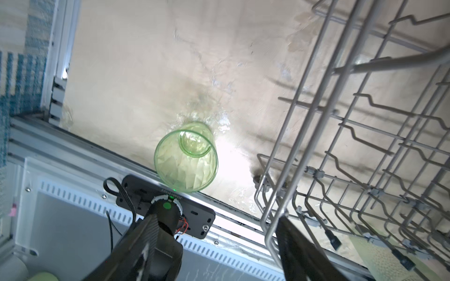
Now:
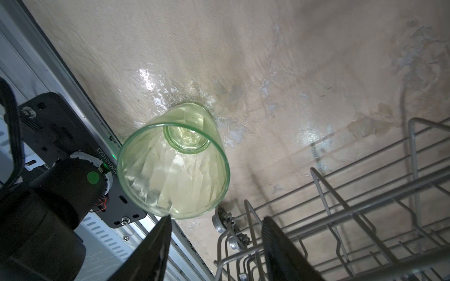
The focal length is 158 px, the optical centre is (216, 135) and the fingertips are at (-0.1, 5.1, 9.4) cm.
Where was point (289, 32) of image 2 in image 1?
[201, 45]
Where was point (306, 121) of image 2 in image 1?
[257, 74]
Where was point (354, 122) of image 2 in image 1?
[291, 44]
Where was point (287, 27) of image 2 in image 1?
[198, 44]
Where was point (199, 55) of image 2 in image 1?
[171, 99]
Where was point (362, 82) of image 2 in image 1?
[268, 21]
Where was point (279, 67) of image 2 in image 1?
[212, 64]
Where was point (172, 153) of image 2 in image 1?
[195, 161]
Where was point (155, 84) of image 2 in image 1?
[163, 131]
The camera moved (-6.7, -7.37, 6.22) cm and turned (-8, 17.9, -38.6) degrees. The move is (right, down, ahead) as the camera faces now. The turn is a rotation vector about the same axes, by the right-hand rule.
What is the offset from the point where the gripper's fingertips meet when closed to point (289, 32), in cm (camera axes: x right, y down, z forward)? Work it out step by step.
Same point in image 1: (201, 45)
Lens distortion: small, but non-square pixels can throw off triangulation
Depth ≈ 16.2 cm
Right of the camera ≈ 7.6 cm
Down from the camera ≈ -10.0 cm
Offset = (right, down, depth) − fingertips = (7.6, -10.0, 16.2) − (-0.1, 5.1, 9.4) = (7.7, -15.1, 6.8) cm
Between the fingers? no
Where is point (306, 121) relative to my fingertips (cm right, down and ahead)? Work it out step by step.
Same point in image 1: (257, 74)
Lens distortion: small
Without the rotation = (257, 74) rotated by (8, -17.9, 38.6) degrees = (246, 77)
Shift in x = 246 − 306 = -60 px
Pixels from centre = 246 − 216 = 30 px
Depth = (focal length × move right − pixels from centre × move ahead) ÷ shift = (158 × (-6.7) − 30 × 6.22) ÷ (-60) = (-1058.6 − 186.6) ÷ (-60) = -1245.2 ÷ (-60) = 20.8 cm
Right of the camera ≈ 12.0 cm
Down from the camera ≈ -1.8 cm
Offset = (right, down, depth) − fingertips = (12.0, -1.8, 20.8) − (-0.1, 5.1, 9.4) = (12.1, -6.9, 11.4) cm
Between the fingers? no
